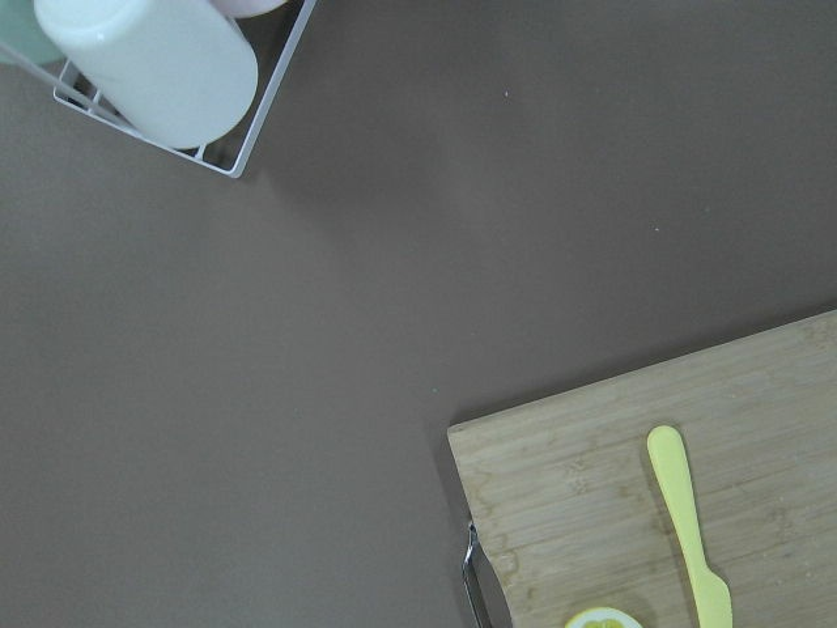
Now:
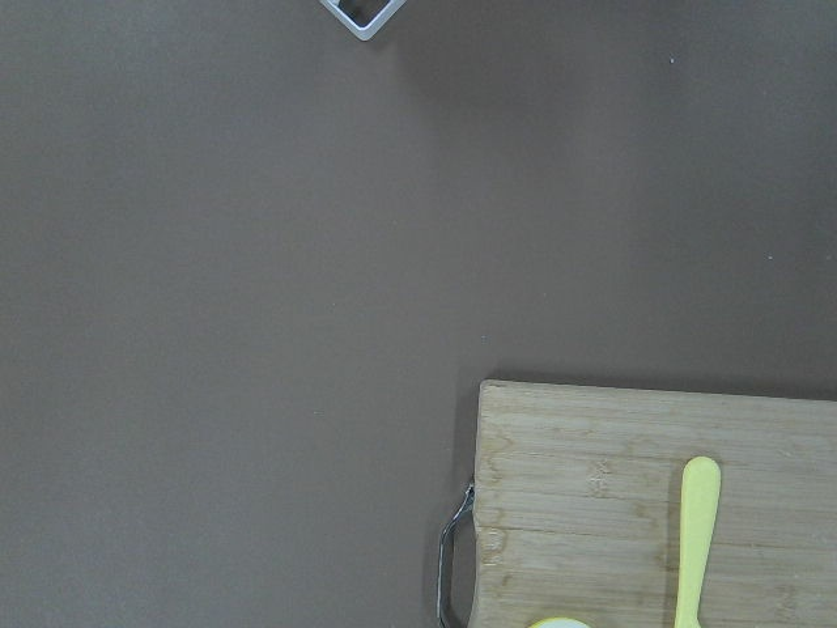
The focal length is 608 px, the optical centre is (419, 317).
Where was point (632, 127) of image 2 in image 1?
[493, 162]
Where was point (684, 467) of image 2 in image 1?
[647, 441]
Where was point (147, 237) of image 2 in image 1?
[119, 413]
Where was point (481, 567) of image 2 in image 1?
[505, 589]
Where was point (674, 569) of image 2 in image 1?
[671, 531]
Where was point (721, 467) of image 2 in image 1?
[679, 429]
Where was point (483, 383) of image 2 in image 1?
[448, 431]
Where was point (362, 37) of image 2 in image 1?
[234, 176]
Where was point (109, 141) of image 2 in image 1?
[57, 344]
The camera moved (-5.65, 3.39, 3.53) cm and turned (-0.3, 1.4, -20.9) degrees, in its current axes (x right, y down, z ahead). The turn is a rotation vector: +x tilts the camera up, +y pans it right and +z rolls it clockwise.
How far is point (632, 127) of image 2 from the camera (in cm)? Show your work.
In image 1: (493, 162)
Lens distortion: small
With the camera's turn undone = (493, 162) rotated by (0.3, -1.4, 20.9) degrees = (529, 193)
Disparity in x = 529 - 632 = -103 px
Pixels from centre = 529 - 419 = 110 px
Depth = (focal length × move right - pixels from centre × move ahead) / disparity = (608 × (-5.65) - 110 × 3.53) / (-103) = (-3435.2 - 388.3) / (-103) = -3823.5 / (-103) = 37.1 cm
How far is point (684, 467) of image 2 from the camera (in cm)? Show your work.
In image 1: (647, 441)
Lens distortion: small
With the camera's turn undone = (647, 441) rotated by (0.3, -1.4, 20.9) degrees = (572, 507)
Disparity in x = 572 - 684 = -112 px
Pixels from centre = 572 - 419 = 153 px
Depth = (focal length × move right - pixels from centre × move ahead) / disparity = (608 × (-5.65) - 153 × 3.53) / (-112) = (-3435.2 - 540.09) / (-112) = -3975.29 / (-112) = 35.5 cm
